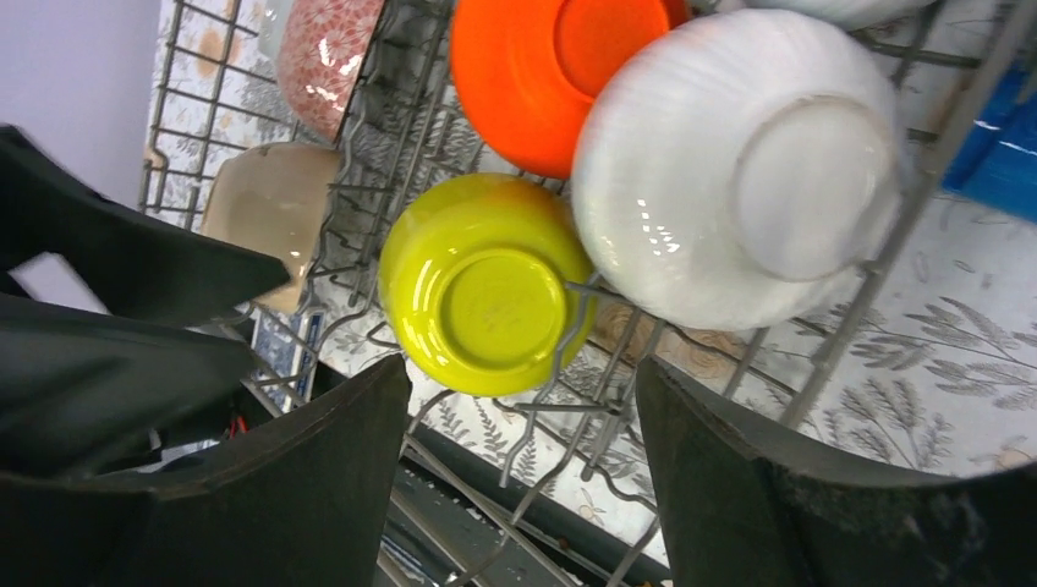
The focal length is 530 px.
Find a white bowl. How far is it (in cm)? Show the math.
Pixel: (736, 201)
Endpoints: (576, 159), (897, 179)
Size in the image = sqrt((897 - 576)**2 + (179 - 159)**2) = 322 px
Physical size ~ 9.9 cm
Depth = focal length * physical size / size in the image = 530 * 9.9 / 322 = 16.3 cm
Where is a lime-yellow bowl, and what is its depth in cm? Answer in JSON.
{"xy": [484, 256], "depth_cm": 21.7}
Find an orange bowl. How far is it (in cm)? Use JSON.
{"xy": [538, 51], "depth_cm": 19.8}
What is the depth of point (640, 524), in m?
0.279
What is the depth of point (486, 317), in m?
0.228
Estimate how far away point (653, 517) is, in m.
0.265
